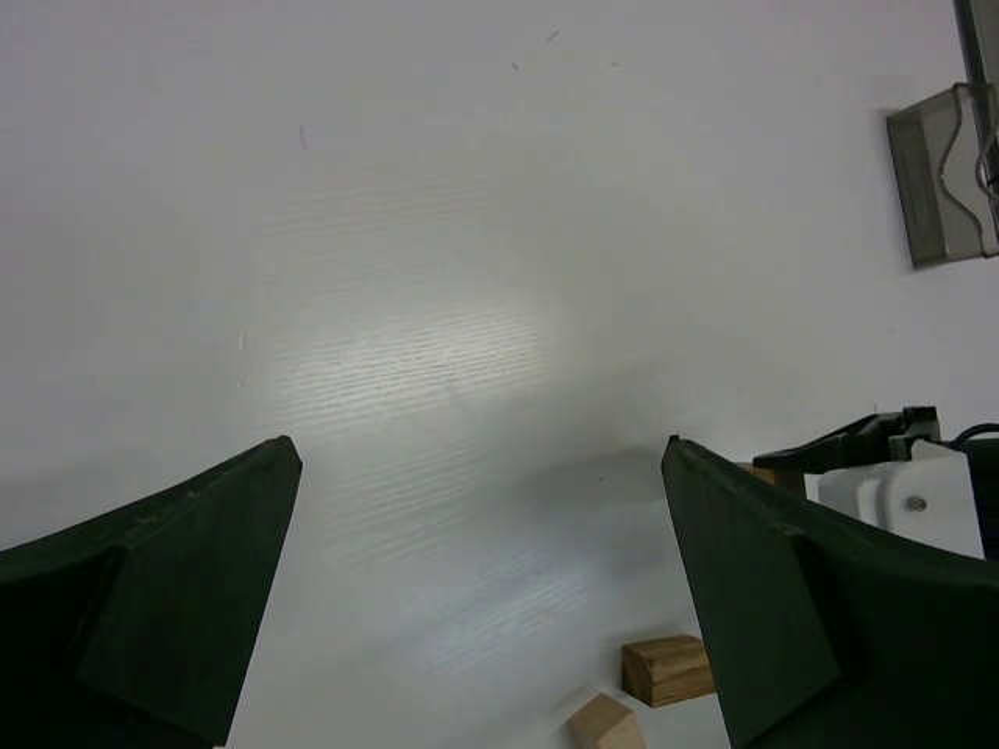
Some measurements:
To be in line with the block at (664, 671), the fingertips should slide 105 millimetres to the right.
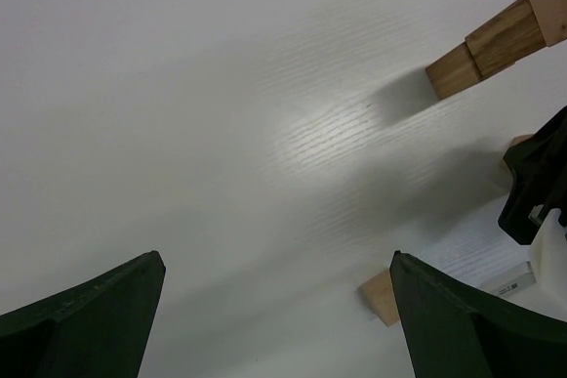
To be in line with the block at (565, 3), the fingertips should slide 137 millimetres to the right.
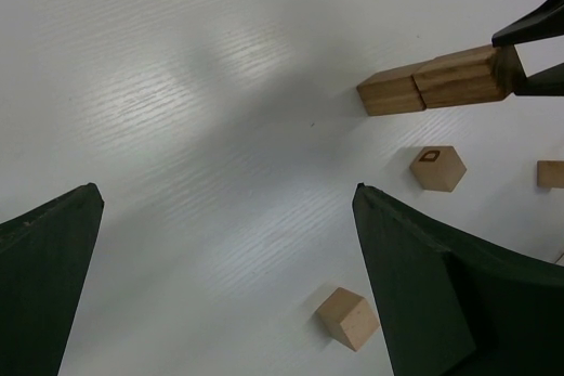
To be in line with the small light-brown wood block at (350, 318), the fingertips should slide 86 millimetres to the right.
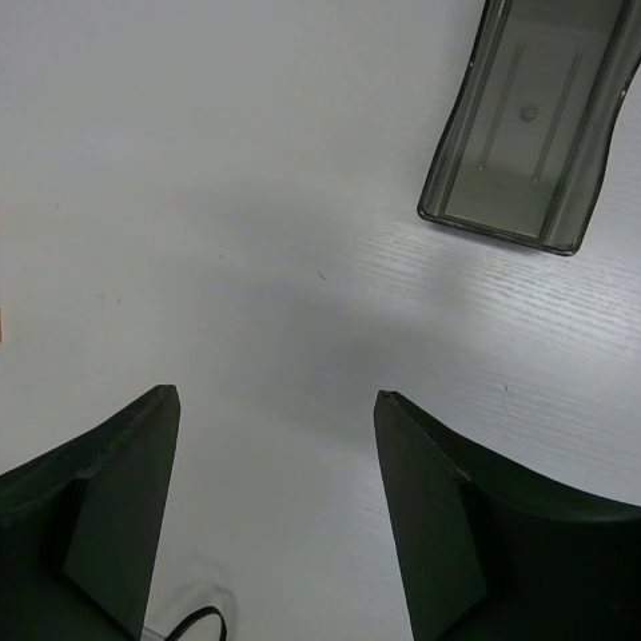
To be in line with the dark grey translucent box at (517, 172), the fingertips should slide 146 millimetres to the right.
